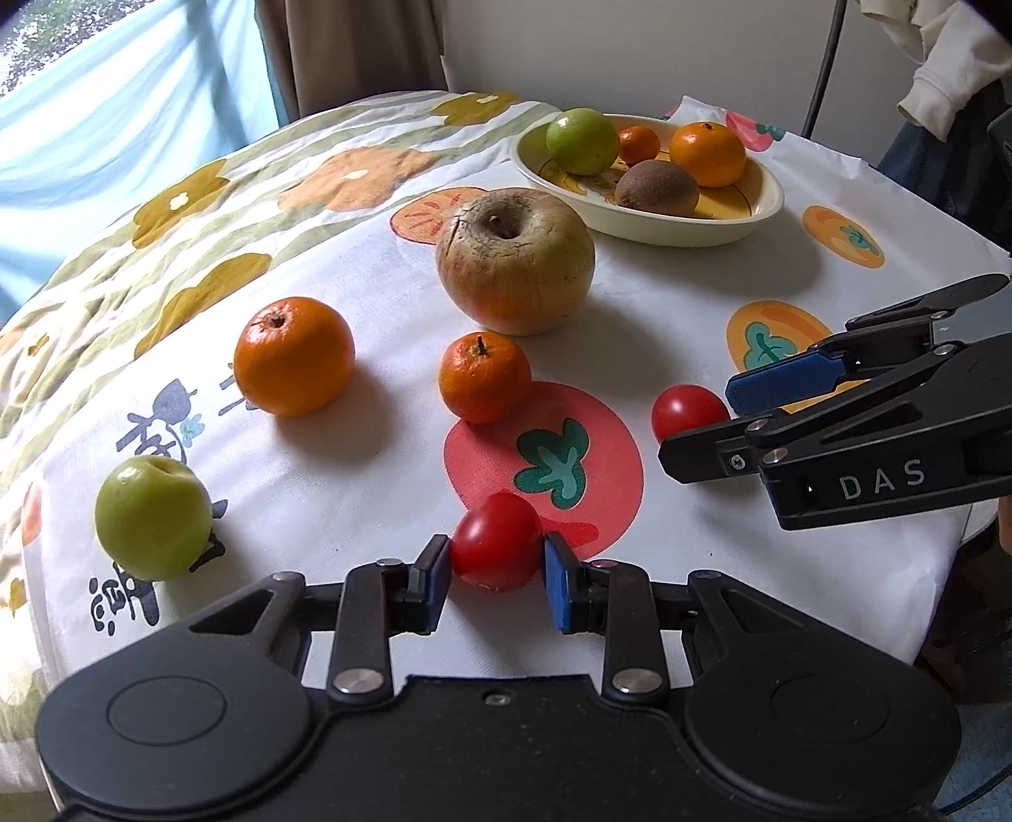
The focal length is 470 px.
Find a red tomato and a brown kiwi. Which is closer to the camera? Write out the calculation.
Red tomato: at (497, 543), depth ≈ 13.9 cm
Brown kiwi: at (658, 186), depth ≈ 24.6 cm
Depths: 13.9 < 24.6
Closer to the camera: red tomato
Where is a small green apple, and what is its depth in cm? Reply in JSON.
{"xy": [152, 506], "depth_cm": 14.2}
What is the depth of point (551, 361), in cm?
21.9
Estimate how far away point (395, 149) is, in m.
0.79
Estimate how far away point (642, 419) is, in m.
0.20
